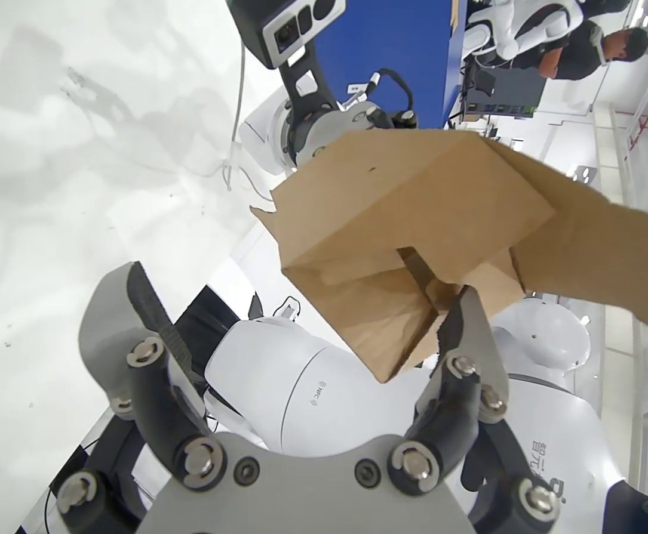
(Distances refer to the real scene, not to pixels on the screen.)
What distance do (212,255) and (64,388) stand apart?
242 mm

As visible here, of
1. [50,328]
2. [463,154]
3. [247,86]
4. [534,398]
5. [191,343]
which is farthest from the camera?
[191,343]

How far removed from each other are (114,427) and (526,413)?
42.4cm

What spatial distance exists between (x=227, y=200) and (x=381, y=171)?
0.365 metres

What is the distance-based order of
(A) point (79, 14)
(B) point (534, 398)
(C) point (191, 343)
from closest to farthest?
(A) point (79, 14) < (B) point (534, 398) < (C) point (191, 343)

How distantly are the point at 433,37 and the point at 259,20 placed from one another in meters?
1.007

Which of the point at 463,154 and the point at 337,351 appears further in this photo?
the point at 337,351

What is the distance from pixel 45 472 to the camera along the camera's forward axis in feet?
0.917

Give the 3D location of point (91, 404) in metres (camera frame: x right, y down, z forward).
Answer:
(-0.285, 0.168, 0.315)

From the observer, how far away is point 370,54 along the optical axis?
98.0 cm

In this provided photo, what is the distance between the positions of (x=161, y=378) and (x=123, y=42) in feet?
1.125

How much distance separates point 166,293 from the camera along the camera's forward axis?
375 millimetres

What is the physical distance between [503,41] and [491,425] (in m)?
2.475

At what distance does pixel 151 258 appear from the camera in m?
0.343

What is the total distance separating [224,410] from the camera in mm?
527

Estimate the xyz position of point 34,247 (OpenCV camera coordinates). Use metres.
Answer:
(-0.266, -0.018, 0.234)

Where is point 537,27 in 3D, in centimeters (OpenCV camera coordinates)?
(124.9, -139.9, 162.3)

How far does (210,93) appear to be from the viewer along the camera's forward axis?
35.5cm

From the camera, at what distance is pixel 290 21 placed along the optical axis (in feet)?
0.520

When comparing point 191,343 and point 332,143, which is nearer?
point 332,143

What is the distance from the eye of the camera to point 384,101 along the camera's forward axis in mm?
1098

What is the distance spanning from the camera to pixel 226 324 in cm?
97.2

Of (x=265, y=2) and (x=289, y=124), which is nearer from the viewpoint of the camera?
(x=265, y=2)
